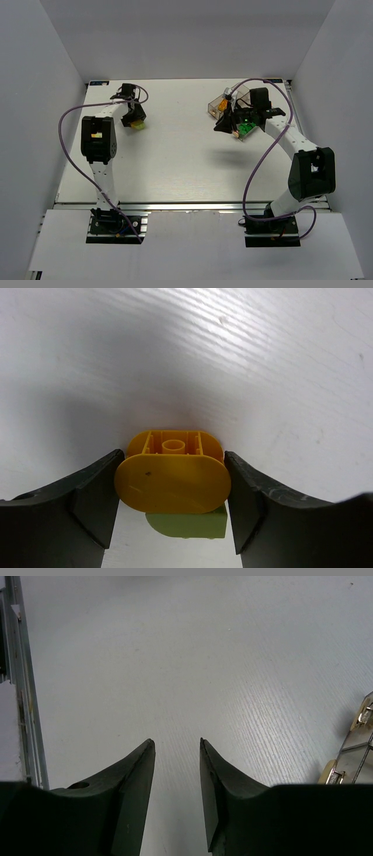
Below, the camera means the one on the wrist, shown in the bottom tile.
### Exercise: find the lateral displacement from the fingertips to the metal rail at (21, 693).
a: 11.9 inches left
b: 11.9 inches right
a: 11.9 inches left

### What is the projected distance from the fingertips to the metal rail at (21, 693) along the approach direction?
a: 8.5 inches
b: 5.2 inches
a: 8.5 inches

